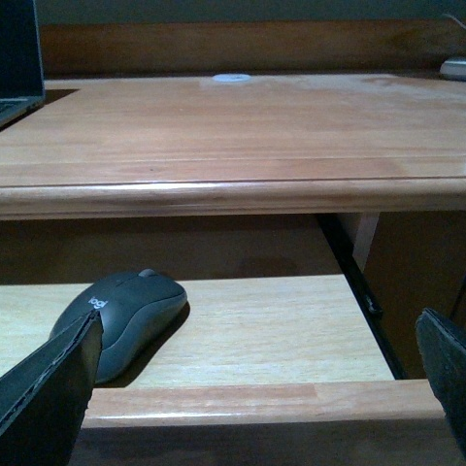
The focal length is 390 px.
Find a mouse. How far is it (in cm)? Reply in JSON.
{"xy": [122, 311], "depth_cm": 21.9}
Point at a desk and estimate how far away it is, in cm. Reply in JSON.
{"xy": [253, 116], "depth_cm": 43.1}
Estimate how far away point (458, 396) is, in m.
0.085
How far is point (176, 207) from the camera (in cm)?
26.8
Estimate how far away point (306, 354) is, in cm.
23.6
